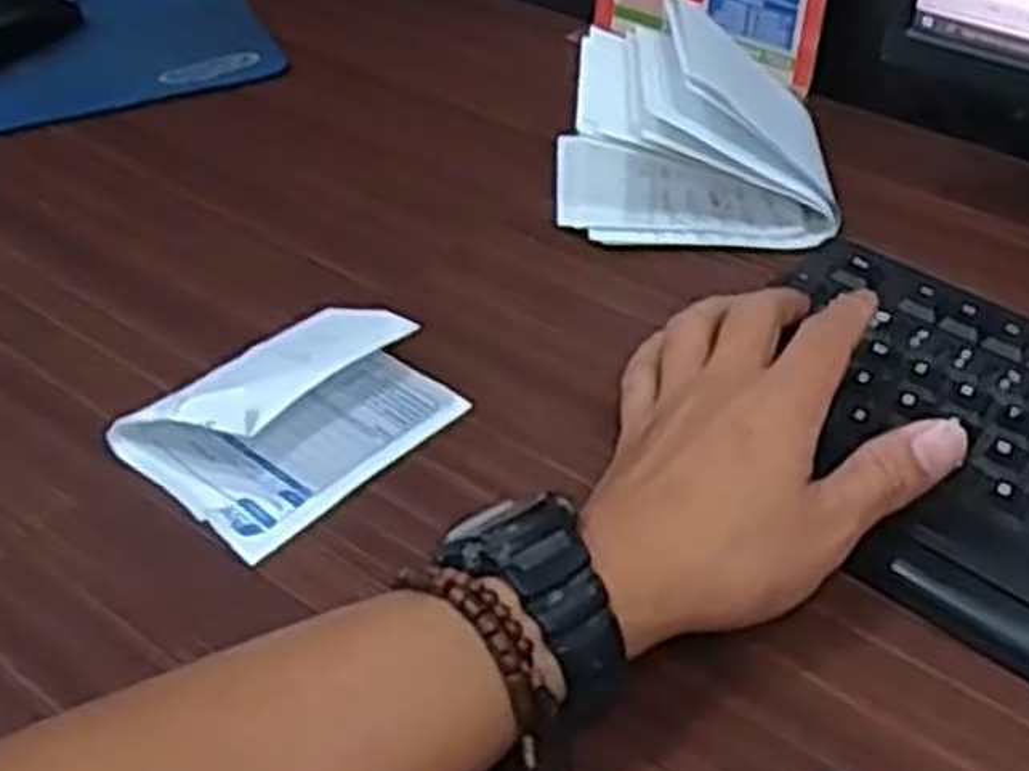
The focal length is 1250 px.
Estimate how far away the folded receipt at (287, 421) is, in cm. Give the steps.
Opposite edges: (175, 500), (417, 323)
True size: about 11.2 cm
Apparent size = sqrt((417 - 175)^2 + (500 - 323)^2) = 300 px
Depth = focal length * true size / apparent size = 1250 * 11.2 / 300 = 46.7 cm
